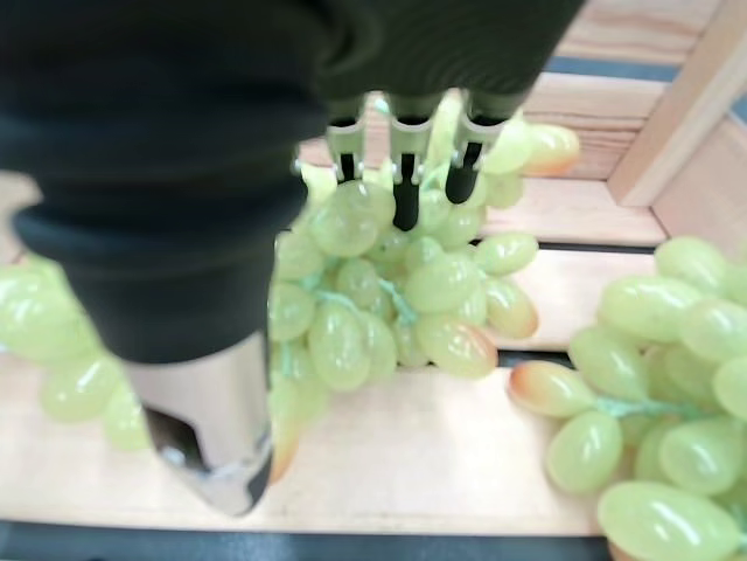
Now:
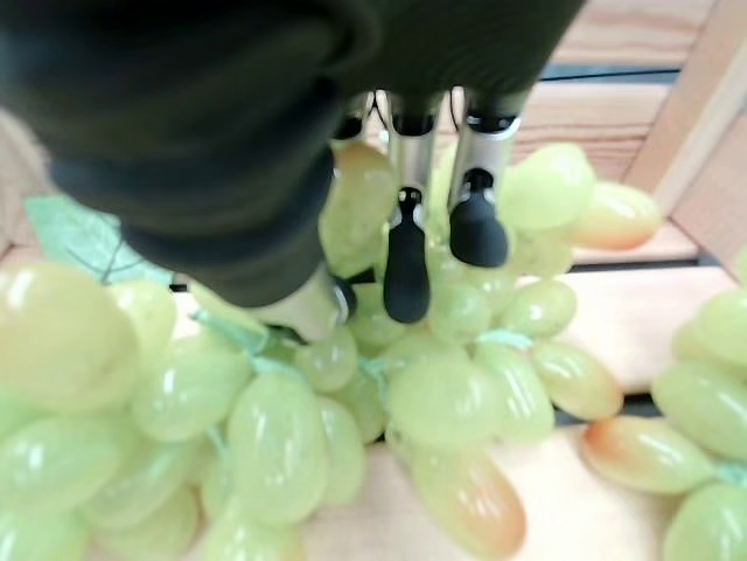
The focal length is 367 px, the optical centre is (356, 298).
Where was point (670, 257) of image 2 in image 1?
[638, 244]
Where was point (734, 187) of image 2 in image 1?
[706, 187]
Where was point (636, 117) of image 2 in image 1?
[633, 111]
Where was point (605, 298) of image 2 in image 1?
[567, 273]
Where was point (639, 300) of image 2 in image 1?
[596, 278]
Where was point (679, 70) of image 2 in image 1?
[678, 71]
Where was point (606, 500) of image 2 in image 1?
[518, 420]
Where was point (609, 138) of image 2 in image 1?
[606, 128]
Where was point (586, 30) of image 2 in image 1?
[590, 28]
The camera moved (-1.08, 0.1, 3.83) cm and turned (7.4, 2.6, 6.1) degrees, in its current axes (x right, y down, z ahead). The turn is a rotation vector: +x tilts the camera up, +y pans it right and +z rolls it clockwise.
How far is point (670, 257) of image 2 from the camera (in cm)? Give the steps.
Match in image 1: (638, 244)
Lens distortion: small
With the camera's turn undone = (638, 244) rotated by (-7.4, -2.6, -6.1) degrees = (604, 265)
Parallax in x = 604 - 670 = -66 px
Pixels from centre = 604 - 356 = 248 px
Depth = (focal length · move right - pixels from centre · move ahead) / parallax = (367 · (-1.08) - 248 · 3.83) / (-66) = (-396.36 - 949.84) / (-66) = -1346.2 / (-66) = 20.4 cm
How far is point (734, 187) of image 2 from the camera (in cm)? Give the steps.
Match in image 1: (706, 187)
Lens distortion: small
With the camera's turn undone = (706, 187) rotated by (-7.4, -2.6, -6.1) degrees = (654, 208)
Parallax in x = 654 - 734 = -80 px
Pixels from centre = 654 - 356 = 298 px
Depth = (focal length · move right - pixels from centre · move ahead) / parallax = (367 · (-1.08) - 298 · 3.83) / (-80) = (-396.36 - 1141.34) / (-80) = -1537.7 / (-80) = 19.2 cm
